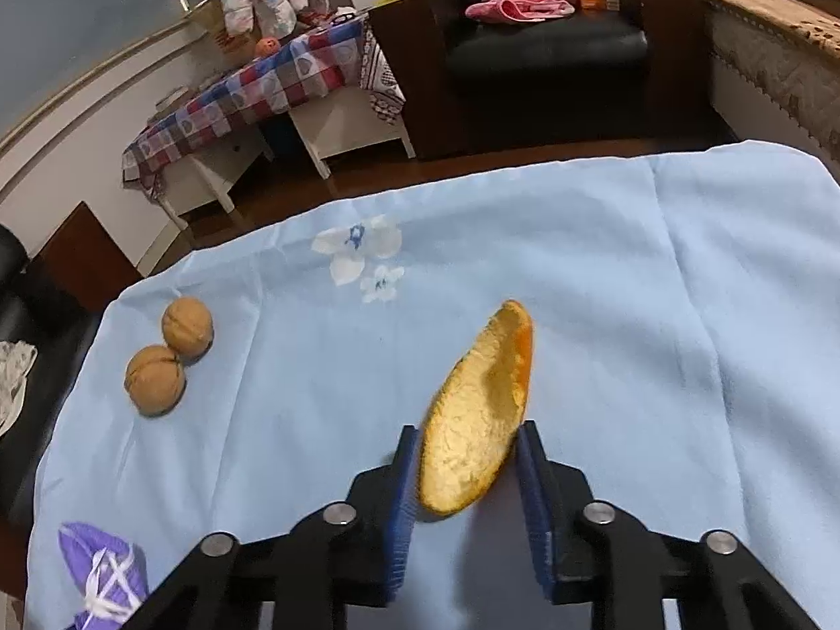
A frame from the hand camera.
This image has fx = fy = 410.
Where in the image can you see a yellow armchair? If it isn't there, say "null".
null

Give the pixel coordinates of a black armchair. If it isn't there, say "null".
(540, 21)

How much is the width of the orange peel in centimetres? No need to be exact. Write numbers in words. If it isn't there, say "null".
three centimetres

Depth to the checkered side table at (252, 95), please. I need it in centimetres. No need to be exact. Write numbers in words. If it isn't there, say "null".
one hundred nine centimetres

